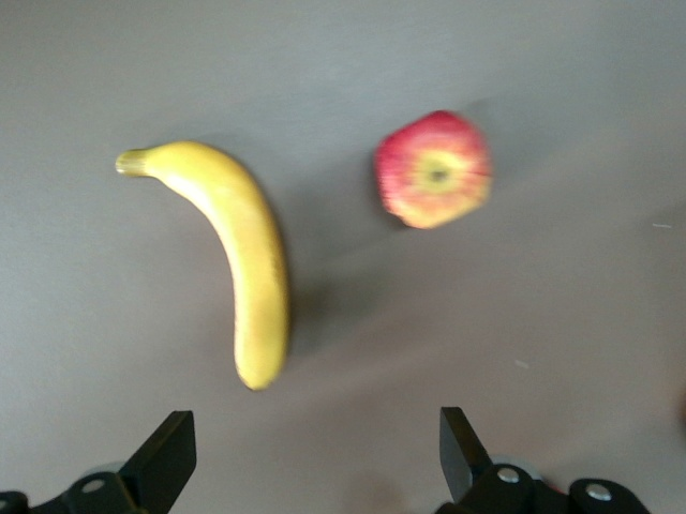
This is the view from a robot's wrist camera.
What's the end-effector-frame vertical offset between the gripper's line and the banana near (240, 257)? Measure in mm. Leave out the unit. Count down as positive.
-55
Gripper needs to go left or right to reach the banana near (240, 257)?
left
